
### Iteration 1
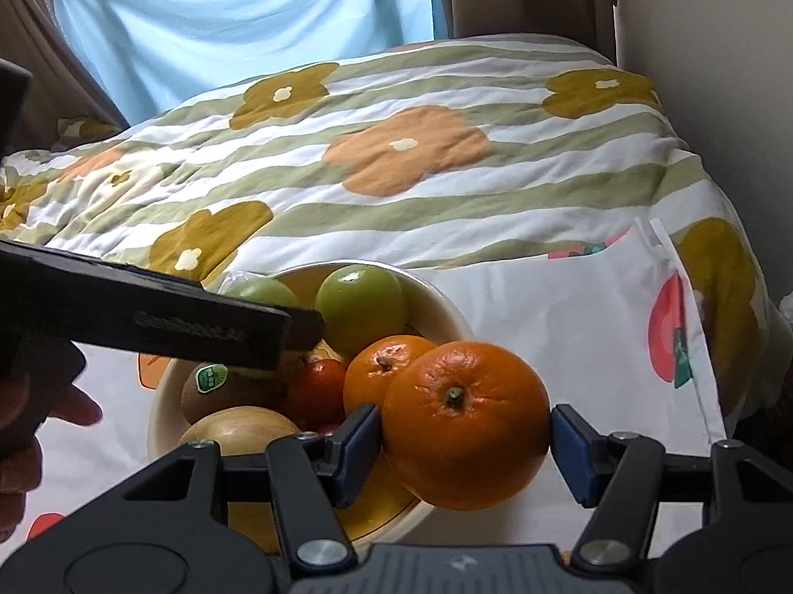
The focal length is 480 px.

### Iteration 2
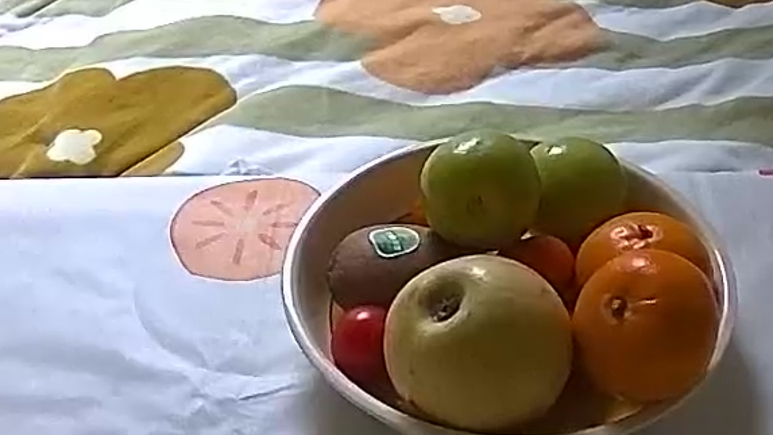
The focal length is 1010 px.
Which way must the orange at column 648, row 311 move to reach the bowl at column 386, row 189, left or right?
Left

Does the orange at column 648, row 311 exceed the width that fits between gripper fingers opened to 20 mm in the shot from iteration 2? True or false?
True

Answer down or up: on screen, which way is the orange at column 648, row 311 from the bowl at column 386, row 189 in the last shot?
Down

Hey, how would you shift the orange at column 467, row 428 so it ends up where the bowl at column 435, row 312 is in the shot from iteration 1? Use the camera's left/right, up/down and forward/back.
Left by 16 mm / up by 26 mm / forward by 149 mm

